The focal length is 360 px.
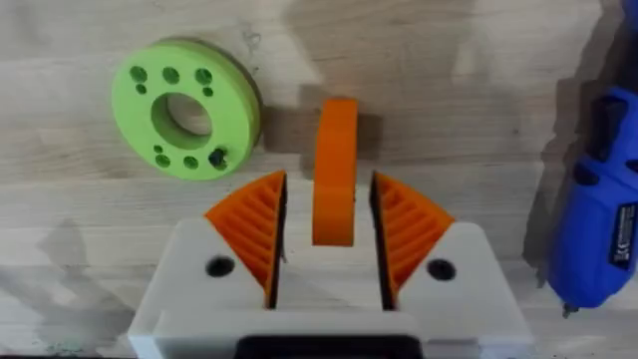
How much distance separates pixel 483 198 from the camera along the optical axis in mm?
258

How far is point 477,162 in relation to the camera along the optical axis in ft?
0.798

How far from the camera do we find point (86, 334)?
0.391 metres

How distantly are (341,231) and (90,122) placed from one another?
0.652 ft

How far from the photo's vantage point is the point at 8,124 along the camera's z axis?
259 millimetres

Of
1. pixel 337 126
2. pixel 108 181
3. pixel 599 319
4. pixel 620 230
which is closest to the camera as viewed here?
pixel 337 126

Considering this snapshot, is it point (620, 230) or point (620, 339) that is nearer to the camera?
point (620, 230)

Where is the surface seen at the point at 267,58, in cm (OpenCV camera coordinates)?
(-3.3, -7.0, 21.8)

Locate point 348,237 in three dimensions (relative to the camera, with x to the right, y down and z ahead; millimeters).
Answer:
(12, 30, 172)

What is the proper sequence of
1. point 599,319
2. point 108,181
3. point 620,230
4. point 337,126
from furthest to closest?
point 599,319, point 108,181, point 620,230, point 337,126

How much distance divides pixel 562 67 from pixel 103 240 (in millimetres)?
363

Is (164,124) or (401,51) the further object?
(164,124)

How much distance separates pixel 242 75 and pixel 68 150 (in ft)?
0.498

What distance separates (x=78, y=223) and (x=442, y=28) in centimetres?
31.6

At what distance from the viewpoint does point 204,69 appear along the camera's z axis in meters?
0.209

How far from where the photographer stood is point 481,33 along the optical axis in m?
0.201

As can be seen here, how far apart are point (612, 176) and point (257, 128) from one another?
206 millimetres

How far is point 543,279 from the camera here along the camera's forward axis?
0.294 meters

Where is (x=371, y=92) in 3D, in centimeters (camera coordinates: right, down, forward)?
(3.0, -5.0, 22.4)

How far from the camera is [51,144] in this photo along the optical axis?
0.867 feet

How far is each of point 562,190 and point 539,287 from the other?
97mm

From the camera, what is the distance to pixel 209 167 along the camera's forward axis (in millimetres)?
238

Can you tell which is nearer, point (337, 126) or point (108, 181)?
point (337, 126)
